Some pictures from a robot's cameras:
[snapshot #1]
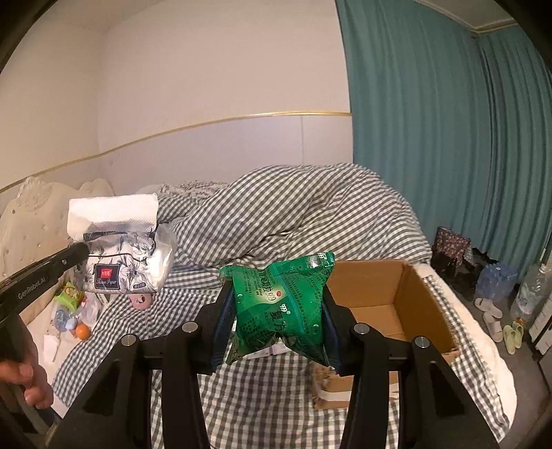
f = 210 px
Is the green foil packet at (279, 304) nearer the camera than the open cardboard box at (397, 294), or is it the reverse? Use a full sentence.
Of the green foil packet at (279, 304) and the open cardboard box at (397, 294), the camera is closer to the green foil packet.
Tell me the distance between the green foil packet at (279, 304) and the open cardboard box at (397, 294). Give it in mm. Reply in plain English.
Straight-line distance, the green foil packet at (279, 304) to the open cardboard box at (397, 294): 485 millimeters.
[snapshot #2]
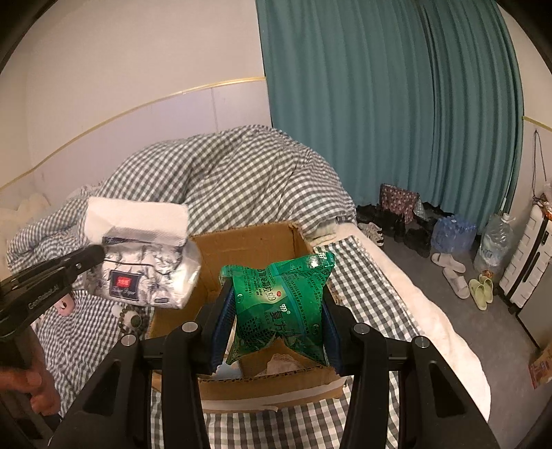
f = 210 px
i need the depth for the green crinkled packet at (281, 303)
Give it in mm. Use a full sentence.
In camera coordinates, the green crinkled packet at (281, 303) has a depth of 97 millimeters.
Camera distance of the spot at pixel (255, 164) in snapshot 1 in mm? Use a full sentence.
From the lens, the spot at pixel (255, 164) in snapshot 1 is about 1346 millimeters away.
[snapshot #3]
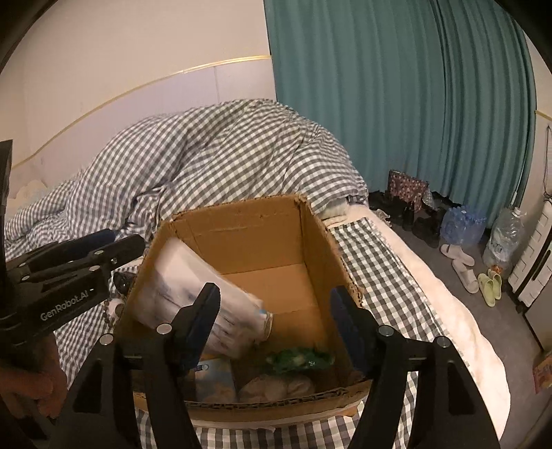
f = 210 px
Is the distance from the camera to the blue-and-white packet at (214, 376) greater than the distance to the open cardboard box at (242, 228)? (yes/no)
no
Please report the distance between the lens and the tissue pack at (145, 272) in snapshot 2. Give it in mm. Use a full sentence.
As far as I can tell, the tissue pack at (145, 272) in snapshot 2 is 164 millimeters from the camera.
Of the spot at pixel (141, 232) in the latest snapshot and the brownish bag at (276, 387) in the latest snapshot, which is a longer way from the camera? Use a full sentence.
Depth comparison of the spot at pixel (141, 232) in the latest snapshot and the brownish bag at (276, 387) in the latest snapshot: the farther is the spot at pixel (141, 232) in the latest snapshot.
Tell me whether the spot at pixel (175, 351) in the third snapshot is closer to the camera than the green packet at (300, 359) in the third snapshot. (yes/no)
yes
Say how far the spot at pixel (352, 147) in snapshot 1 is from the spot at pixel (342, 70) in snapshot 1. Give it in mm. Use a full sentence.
The vector from the spot at pixel (352, 147) in snapshot 1 to the spot at pixel (342, 70) in snapshot 1 has a length of 548 millimeters.
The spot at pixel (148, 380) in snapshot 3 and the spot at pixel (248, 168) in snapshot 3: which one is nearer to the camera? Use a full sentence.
Out of the spot at pixel (148, 380) in snapshot 3 and the spot at pixel (248, 168) in snapshot 3, closest to the camera is the spot at pixel (148, 380) in snapshot 3.
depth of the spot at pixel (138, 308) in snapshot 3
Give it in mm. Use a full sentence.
Measured from the camera, the spot at pixel (138, 308) in snapshot 3 is 190 millimeters away.
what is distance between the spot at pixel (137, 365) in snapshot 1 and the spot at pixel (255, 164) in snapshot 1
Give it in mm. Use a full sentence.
The spot at pixel (137, 365) in snapshot 1 and the spot at pixel (255, 164) in snapshot 1 sit about 1386 millimeters from each other.
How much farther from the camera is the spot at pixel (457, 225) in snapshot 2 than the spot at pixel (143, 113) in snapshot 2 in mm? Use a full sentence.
With the spot at pixel (143, 113) in snapshot 2 set to zero depth, the spot at pixel (457, 225) in snapshot 2 sits at 171 millimeters.
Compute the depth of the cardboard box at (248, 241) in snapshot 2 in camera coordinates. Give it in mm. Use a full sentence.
The cardboard box at (248, 241) in snapshot 2 is at a depth of 390 millimeters.
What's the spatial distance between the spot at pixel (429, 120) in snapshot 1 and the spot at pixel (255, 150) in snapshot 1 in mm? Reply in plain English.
Straight-line distance, the spot at pixel (429, 120) in snapshot 1 to the spot at pixel (255, 150) in snapshot 1: 1353 millimeters.
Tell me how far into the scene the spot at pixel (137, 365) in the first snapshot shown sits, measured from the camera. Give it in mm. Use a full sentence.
The spot at pixel (137, 365) in the first snapshot shown appears at a camera distance of 50 millimeters.
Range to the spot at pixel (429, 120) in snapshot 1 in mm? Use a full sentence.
The spot at pixel (429, 120) in snapshot 1 lies at roughly 1146 millimeters from the camera.
